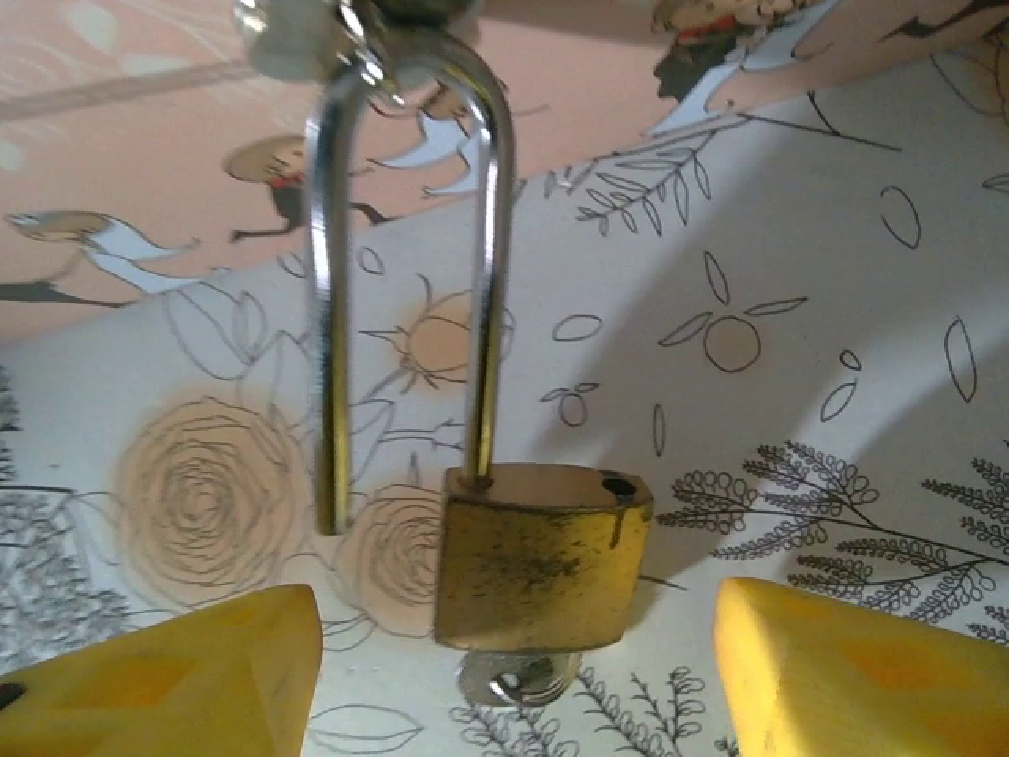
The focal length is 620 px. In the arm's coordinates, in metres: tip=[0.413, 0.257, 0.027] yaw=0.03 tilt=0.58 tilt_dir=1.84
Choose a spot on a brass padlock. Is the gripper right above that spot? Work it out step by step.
Brass padlock: pixel (541, 555)
Going straight down, the gripper lands at: (516, 612)
Error right in the image: about 0.005 m
Error up in the image: about 0.010 m
Image right, in the arm's axes = (cos(yaw), sin(yaw)) = (cos(0.03), sin(0.03)) = (1.000, 0.030)
Image up, in the arm's axes = (-sin(yaw), cos(yaw)) = (-0.030, 1.000)
Move = error right * image right + error up * image up = 0.005 * (1.000, 0.030) + 0.010 * (-0.030, 1.000) = (0.005, 0.010) m
Target = tip + move = (0.413, 0.257) + (0.005, 0.010) = (0.418, 0.267) m
Distance to move = sqrt(0.005^2 + 0.010^2) = 0.011 m
Lined up (within 0.02 m)? 0.011 < 0.02, so yes
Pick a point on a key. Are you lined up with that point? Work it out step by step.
Key: pixel (513, 680)
Going straight down, the gripper lands at: (516, 612)
Error right in the image: about -0.002 m
Error up in the image: about -0.013 m
Image right, in the arm's axes = (cos(yaw), sin(yaw)) = (cos(0.03), sin(0.03)) = (1.000, 0.030)
Image up, in the arm's axes = (-sin(yaw), cos(yaw)) = (-0.030, 1.000)
Move = error right * image right + error up * image up = -0.002 * (1.000, 0.030) + (-0.013) * (-0.030, 1.000) = (-0.002, -0.013) m
Target = tip + move = (0.413, 0.257) + (-0.002, -0.013) = (0.411, 0.244) m
Distance to move = sqrt((-0.002)^2 + (-0.013)^2) = 0.013 m
Lined up (within 0.02 m)? 0.013 < 0.02, so yes
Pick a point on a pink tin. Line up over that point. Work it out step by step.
Pink tin: pixel (142, 174)
Going straight down, the gripper lands at: (516, 612)
Error right in the image: about -0.041 m
Error up in the image: about 0.059 m
Image right, in the arm's axes = (cos(yaw), sin(yaw)) = (cos(0.03), sin(0.03)) = (1.000, 0.030)
Image up, in the arm's axes = (-sin(yaw), cos(yaw)) = (-0.030, 1.000)
Move = error right * image right + error up * image up = -0.041 * (1.000, 0.030) + 0.059 * (-0.030, 1.000) = (-0.043, 0.058) m
Target = tip + move = (0.413, 0.257) + (-0.043, 0.058) = (0.370, 0.315) m
Distance to move = sqrt((-0.043)^2 + 0.058^2) = 0.072 m
Lined up to begin with (within 0.02 m)? 0.072 >= 0.02, so no
